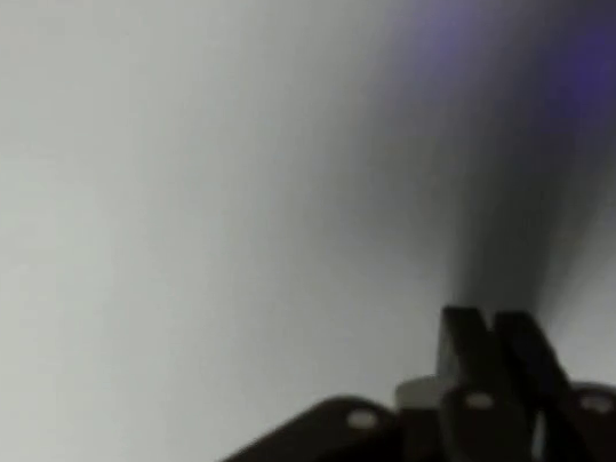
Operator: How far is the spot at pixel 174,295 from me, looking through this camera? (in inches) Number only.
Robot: 7.2
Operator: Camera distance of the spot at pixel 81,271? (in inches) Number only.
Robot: 7.2
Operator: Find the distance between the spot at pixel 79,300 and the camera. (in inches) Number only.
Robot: 7.1
